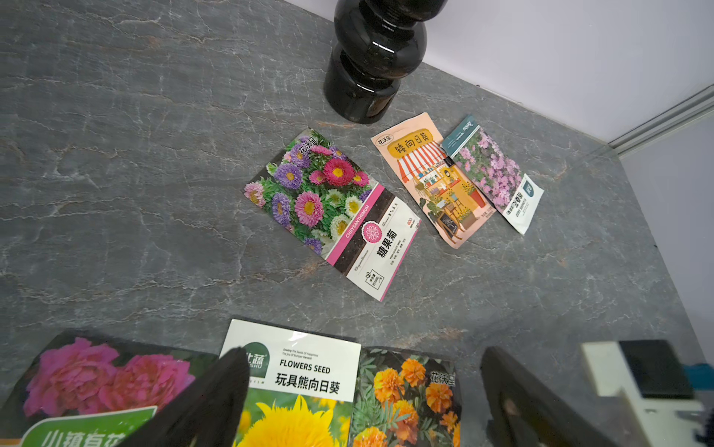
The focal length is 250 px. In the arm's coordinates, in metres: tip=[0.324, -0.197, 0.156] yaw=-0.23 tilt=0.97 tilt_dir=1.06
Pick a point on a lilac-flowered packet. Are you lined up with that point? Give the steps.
Lilac-flowered packet: at (504, 183)
Where the gripper would land if it went straight down: (298, 354)
Error right in the image ≈ 0.288 m
Error up in the image ≈ 0.216 m
Image right, in the arm's axes = (cos(yaw), sin(yaw)) = (cos(-0.23), sin(-0.23)) = (0.974, -0.228)
Image up, in the arm's axes = (-sin(yaw), cos(yaw)) = (0.228, 0.974)
Move = error right * image right + error up * image up = 0.288 * (0.974, -0.228) + 0.216 * (0.228, 0.974) = (0.330, 0.145) m
Target = tip + move = (0.324, -0.197) + (0.330, 0.145) = (0.654, -0.052) m
Distance to move = sqrt(0.330^2 + 0.145^2) = 0.360 m
Lined up (within 0.02 m)? 0.360 >= 0.02, so no
